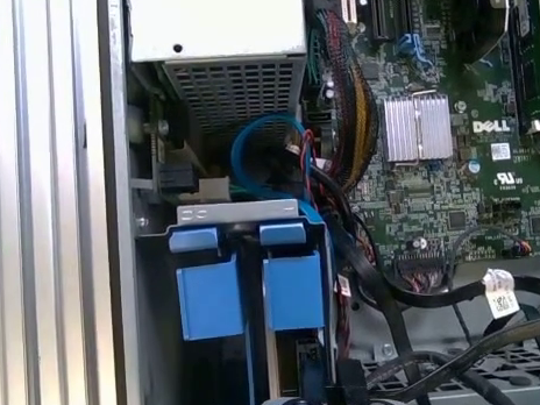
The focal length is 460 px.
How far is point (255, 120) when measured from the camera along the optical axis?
0.23 metres

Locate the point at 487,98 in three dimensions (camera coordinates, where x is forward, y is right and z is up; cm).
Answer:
(31.5, 15.0, 7.2)

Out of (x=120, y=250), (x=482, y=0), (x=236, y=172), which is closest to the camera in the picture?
(x=120, y=250)

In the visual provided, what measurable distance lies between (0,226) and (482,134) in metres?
0.34

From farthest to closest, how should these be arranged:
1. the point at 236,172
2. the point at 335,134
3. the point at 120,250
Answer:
the point at 335,134, the point at 236,172, the point at 120,250

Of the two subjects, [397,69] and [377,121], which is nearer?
[377,121]

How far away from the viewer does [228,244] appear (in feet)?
0.57

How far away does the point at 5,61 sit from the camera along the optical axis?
338mm

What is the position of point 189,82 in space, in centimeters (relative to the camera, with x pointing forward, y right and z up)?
(18.7, -3.2, 4.7)

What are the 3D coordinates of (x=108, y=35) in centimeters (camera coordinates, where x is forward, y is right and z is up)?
(16.4, -5.5, 5.7)

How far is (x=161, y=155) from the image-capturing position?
0.19 m

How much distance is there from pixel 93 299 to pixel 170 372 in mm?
136

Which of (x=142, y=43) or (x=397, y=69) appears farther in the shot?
(x=397, y=69)

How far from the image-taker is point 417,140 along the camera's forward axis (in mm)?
305

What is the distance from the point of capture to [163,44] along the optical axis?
0.550 feet

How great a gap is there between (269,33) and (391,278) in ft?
0.62

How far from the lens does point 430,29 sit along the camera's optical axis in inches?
12.60

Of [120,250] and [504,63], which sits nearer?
[120,250]

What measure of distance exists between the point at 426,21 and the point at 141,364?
28.8 centimetres

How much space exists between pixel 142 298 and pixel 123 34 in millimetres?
94

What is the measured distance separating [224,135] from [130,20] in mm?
96

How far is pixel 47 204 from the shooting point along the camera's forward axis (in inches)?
12.79

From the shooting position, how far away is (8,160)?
1.078ft
